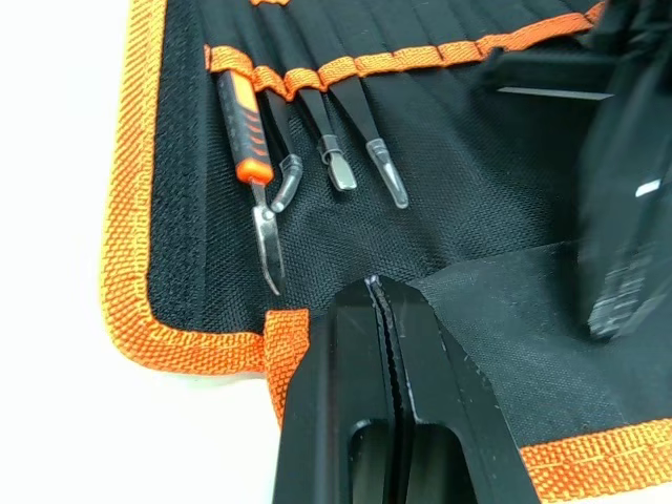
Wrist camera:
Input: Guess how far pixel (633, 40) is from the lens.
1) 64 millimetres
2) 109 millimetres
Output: 2) 109 millimetres
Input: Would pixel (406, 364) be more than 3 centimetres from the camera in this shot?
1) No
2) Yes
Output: 2) Yes
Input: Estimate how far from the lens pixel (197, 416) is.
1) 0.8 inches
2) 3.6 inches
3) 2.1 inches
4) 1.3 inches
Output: 2) 3.6 inches
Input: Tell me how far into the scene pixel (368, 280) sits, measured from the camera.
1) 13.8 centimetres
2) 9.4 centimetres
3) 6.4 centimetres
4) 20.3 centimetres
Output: 2) 9.4 centimetres
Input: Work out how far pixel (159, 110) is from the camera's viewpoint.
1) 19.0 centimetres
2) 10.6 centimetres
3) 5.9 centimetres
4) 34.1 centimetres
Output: 2) 10.6 centimetres
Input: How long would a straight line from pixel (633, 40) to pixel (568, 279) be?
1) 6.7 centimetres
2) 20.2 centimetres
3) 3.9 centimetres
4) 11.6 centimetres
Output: 1) 6.7 centimetres
